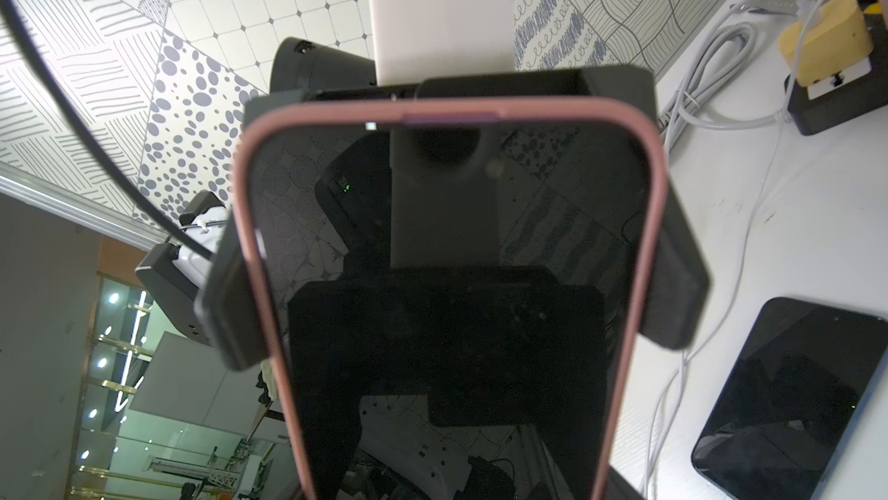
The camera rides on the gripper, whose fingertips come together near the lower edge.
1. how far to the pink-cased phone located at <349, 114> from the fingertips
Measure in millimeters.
89 mm
